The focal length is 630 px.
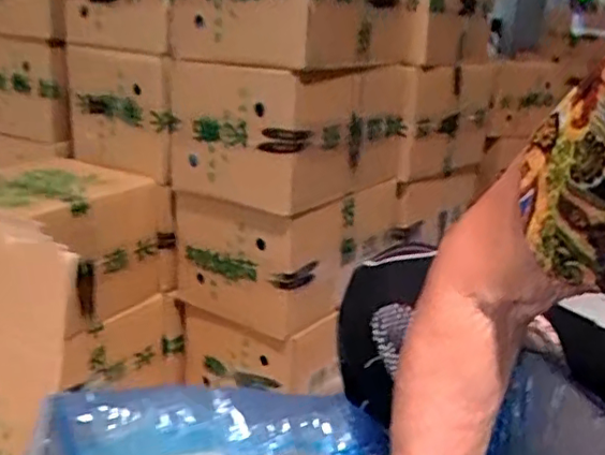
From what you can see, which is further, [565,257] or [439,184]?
[439,184]

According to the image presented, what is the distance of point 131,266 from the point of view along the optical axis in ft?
2.94

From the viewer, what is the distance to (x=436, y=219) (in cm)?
116.4

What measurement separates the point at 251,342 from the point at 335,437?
0.51 m

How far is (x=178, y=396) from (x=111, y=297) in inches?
20.46

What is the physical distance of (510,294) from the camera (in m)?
0.37

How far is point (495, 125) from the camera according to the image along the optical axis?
4.840 ft

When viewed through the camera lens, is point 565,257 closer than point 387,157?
Yes

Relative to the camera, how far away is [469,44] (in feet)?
3.59

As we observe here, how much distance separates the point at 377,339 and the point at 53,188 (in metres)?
0.55

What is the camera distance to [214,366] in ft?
3.18

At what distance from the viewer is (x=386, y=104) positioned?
954mm

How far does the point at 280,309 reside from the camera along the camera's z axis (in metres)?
0.86

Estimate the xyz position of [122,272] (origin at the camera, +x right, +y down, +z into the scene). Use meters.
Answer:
(-0.250, 0.062, 0.879)

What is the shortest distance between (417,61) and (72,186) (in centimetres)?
54.0

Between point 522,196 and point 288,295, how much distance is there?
0.53 metres

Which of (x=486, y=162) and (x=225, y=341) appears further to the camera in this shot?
(x=486, y=162)

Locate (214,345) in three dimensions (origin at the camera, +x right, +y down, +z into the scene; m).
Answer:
(-0.135, 0.180, 0.968)

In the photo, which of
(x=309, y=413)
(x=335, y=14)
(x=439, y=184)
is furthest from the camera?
(x=439, y=184)

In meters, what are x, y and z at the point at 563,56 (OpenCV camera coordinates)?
(1.059, -0.694, 2.566)

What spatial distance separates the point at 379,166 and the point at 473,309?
2.019ft

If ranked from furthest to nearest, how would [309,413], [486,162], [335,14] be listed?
1. [486,162]
2. [335,14]
3. [309,413]

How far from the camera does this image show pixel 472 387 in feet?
1.26
